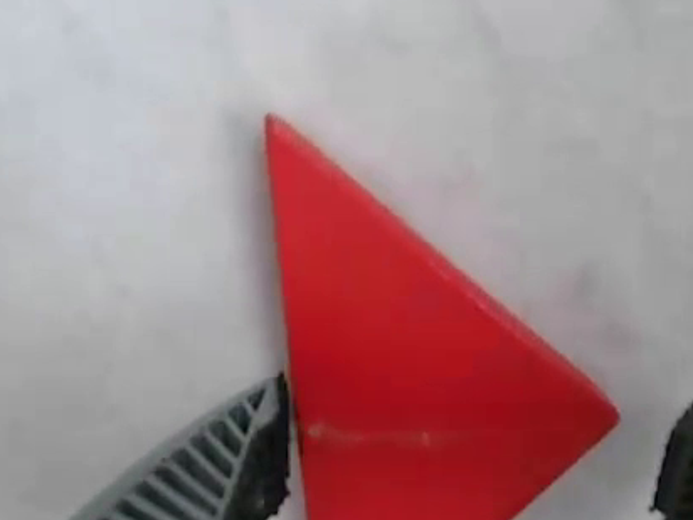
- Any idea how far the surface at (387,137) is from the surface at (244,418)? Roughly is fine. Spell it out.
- five centimetres
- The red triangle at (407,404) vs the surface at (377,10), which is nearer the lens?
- the surface at (377,10)
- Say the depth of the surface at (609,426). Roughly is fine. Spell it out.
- twelve centimetres
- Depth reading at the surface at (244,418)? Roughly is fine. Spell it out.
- eleven centimetres
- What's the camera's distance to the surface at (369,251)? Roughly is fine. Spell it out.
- eleven centimetres
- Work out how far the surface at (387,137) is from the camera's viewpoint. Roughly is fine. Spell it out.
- ten centimetres
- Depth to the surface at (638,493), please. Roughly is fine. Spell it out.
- thirteen centimetres
